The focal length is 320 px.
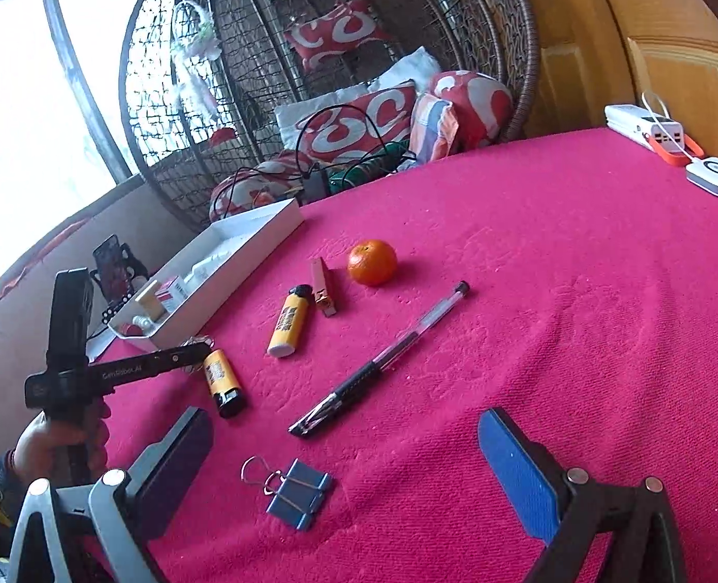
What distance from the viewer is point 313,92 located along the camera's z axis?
3.226 ft

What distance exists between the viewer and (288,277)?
34.4cm

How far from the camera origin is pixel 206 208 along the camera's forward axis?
2.402 feet

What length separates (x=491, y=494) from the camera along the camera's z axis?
0.336ft

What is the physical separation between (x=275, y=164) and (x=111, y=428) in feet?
2.340

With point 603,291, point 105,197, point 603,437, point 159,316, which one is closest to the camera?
point 603,437

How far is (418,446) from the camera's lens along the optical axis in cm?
13.4

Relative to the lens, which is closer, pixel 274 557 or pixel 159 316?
pixel 274 557

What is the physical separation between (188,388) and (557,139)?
22.44 inches

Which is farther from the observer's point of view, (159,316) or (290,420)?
(159,316)

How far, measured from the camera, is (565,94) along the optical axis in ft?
1.656

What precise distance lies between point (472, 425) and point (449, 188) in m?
0.304

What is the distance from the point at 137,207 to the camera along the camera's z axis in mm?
744

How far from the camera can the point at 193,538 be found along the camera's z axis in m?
0.126

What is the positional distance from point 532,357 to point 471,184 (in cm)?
26.5

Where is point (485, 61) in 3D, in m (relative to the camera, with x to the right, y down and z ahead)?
(0.316, -0.574, 0.587)

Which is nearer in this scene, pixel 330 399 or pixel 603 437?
pixel 603 437

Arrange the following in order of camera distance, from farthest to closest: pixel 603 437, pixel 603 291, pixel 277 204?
pixel 277 204, pixel 603 291, pixel 603 437

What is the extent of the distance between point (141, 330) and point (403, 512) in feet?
1.483

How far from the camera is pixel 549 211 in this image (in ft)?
0.792

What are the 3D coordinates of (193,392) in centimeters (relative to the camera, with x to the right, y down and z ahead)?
(-14.7, 8.8, 24.6)

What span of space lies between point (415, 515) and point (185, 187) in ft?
2.870

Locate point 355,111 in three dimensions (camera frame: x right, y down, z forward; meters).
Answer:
(-0.005, -0.537, 0.837)
